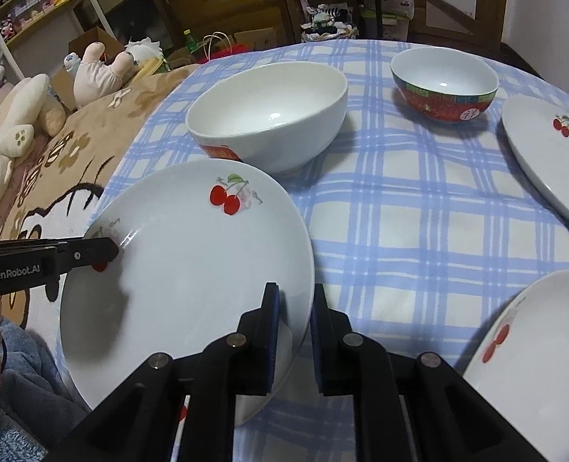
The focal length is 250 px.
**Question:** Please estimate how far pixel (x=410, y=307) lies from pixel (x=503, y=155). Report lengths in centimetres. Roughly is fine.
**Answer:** Straight line: 17 cm.

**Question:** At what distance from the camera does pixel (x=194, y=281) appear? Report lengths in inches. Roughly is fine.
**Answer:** Maybe 6 in.

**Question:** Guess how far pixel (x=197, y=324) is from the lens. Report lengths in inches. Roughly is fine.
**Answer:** Roughly 6 in.

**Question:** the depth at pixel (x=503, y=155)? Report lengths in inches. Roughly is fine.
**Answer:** Its depth is about 6 in.

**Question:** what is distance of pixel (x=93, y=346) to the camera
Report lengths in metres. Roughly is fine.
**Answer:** Approximately 0.13 m.

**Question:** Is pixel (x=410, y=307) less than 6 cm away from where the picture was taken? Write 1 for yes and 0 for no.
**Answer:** 0

